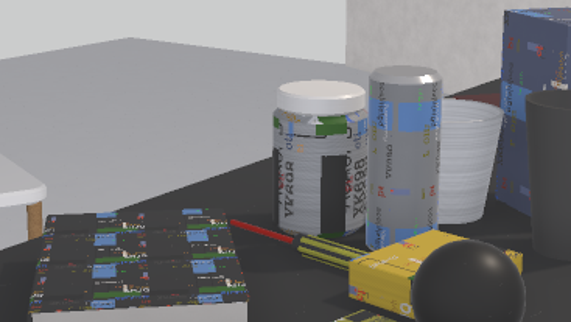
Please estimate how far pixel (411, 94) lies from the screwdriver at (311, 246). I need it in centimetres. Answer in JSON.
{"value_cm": 13.1}
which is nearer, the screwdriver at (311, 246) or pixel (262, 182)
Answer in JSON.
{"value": "screwdriver at (311, 246)"}
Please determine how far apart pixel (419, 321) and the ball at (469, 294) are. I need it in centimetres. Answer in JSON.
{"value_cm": 3.9}
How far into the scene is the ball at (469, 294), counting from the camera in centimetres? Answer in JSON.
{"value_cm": 64.8}
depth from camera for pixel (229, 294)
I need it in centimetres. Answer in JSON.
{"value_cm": 68.4}
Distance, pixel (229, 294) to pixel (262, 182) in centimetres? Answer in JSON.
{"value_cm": 35.9}
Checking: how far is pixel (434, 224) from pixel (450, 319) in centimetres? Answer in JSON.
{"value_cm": 20.0}
